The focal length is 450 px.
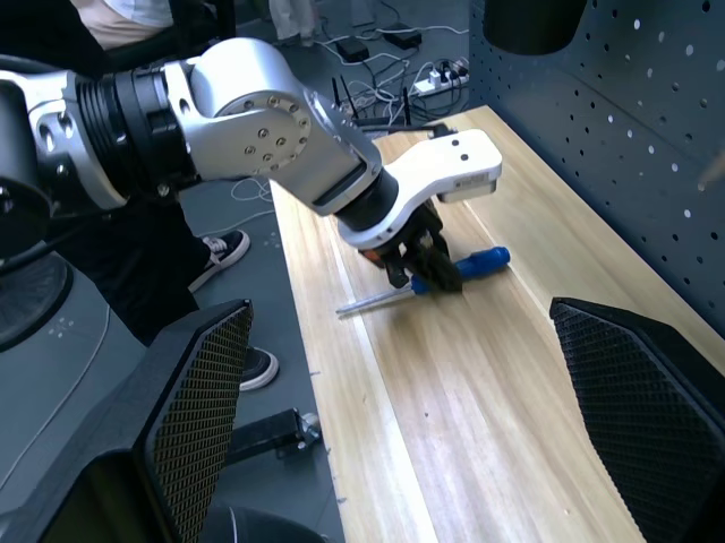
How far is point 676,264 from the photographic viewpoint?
334 mm

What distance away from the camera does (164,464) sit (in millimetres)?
62

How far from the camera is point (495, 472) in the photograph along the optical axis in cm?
28.1

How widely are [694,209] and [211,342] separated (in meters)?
0.343

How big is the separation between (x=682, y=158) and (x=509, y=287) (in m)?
0.149

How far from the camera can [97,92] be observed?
0.701ft

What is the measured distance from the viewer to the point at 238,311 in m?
0.095

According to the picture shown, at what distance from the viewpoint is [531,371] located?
320 mm

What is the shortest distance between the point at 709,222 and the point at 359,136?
23.8 cm

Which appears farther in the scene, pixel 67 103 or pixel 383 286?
pixel 383 286

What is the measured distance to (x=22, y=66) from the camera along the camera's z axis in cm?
21.2

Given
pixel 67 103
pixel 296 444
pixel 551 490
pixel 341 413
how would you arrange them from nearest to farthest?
pixel 67 103 < pixel 551 490 < pixel 341 413 < pixel 296 444

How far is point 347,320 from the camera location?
38.2 centimetres

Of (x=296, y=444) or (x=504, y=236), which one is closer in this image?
(x=504, y=236)

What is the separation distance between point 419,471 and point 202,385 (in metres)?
0.252

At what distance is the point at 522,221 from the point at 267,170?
266 millimetres

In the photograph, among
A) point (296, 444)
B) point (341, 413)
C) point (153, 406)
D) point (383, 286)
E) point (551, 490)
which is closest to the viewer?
point (153, 406)

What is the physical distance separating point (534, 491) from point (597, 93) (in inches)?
12.05

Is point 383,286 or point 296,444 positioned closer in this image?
point 383,286

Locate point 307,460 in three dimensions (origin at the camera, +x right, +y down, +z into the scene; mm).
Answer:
(-108, 422, 983)

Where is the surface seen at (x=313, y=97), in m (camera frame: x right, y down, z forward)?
(-0.024, -0.098, 0.252)

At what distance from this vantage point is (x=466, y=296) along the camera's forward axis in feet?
1.231

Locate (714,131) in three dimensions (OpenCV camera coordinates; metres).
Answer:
(0.216, -0.084, 0.266)
